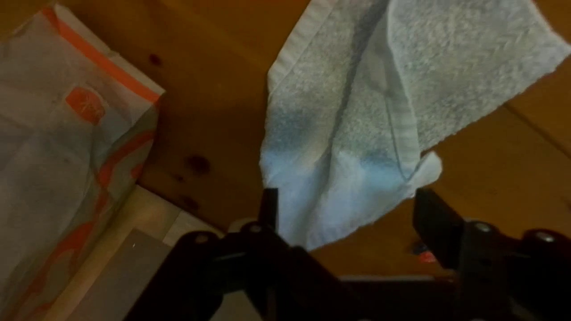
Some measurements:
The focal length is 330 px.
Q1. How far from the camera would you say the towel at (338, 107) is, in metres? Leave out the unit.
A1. 0.230

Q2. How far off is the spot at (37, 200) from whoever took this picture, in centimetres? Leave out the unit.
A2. 17.9

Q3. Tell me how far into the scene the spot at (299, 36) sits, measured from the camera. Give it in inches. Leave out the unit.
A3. 8.1

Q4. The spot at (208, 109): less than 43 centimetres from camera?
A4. Yes

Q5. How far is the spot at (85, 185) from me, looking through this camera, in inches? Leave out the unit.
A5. 8.0

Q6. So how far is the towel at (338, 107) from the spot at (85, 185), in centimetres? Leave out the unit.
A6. 17.2

